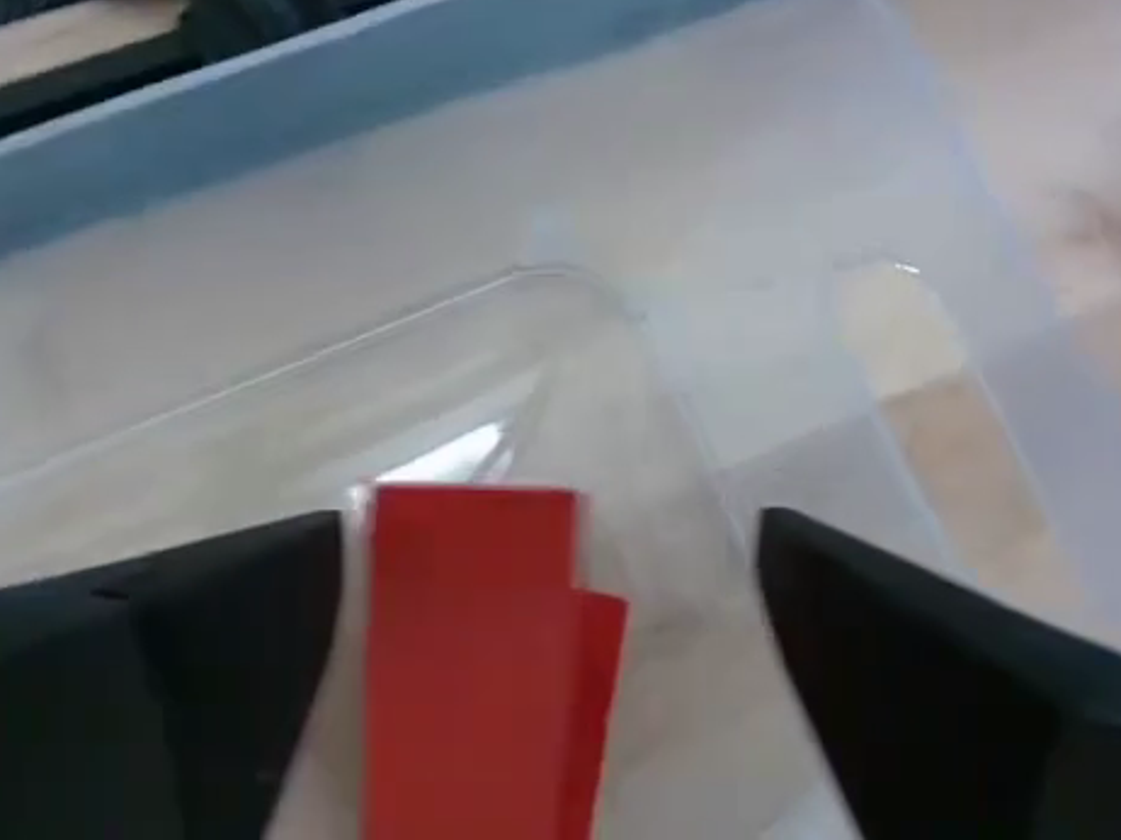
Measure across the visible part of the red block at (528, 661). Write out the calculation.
Real size ≈ 4.7 cm
Edge pixels: (366, 660), (621, 662)
Size in the image = sqrt((621 - 366)^2 + (662 - 660)^2) = 255 px
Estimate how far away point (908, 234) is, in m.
0.178
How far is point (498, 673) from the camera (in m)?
0.130
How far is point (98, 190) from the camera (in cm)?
16.6
